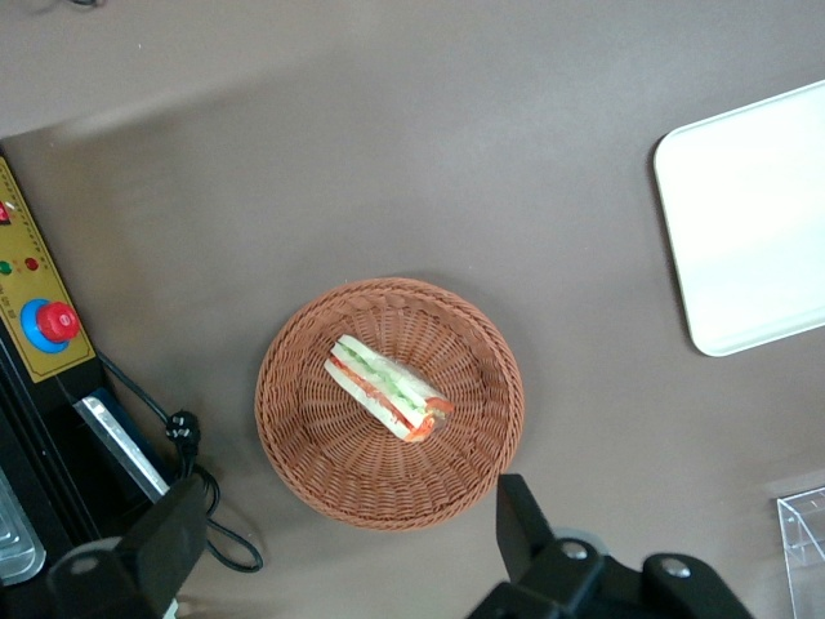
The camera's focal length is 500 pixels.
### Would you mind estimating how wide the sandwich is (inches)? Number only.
2.3

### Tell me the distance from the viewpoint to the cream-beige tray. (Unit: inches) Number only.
21.9

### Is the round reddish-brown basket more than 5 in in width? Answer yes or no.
yes

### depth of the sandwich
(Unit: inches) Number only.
20.0

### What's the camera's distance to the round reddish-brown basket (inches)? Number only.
22.7

